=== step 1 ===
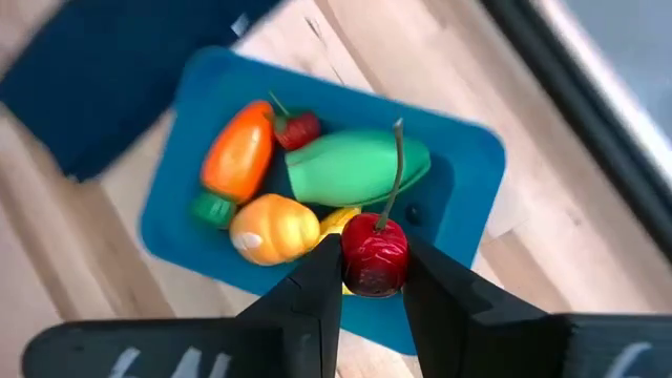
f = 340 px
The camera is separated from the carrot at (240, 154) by 22.7 cm.
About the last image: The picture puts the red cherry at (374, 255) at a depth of 9.0 cm.
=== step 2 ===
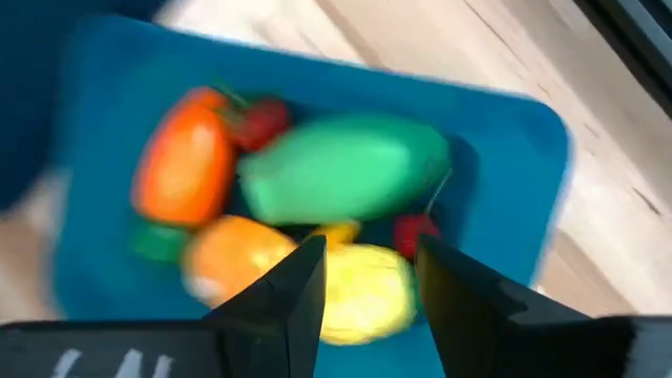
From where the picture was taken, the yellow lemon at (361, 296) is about 14.4 cm away.
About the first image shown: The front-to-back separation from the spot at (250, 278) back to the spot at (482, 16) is 3.4 cm.
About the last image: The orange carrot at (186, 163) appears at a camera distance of 16.3 cm.
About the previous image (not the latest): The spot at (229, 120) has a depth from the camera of 23.6 cm.
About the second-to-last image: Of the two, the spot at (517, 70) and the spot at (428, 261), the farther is the spot at (517, 70).
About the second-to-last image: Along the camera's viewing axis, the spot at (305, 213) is 20.8 cm out.
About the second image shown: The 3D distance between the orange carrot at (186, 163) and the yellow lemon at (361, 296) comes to 10.3 cm.
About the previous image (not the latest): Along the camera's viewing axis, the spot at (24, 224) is 28.4 cm out.
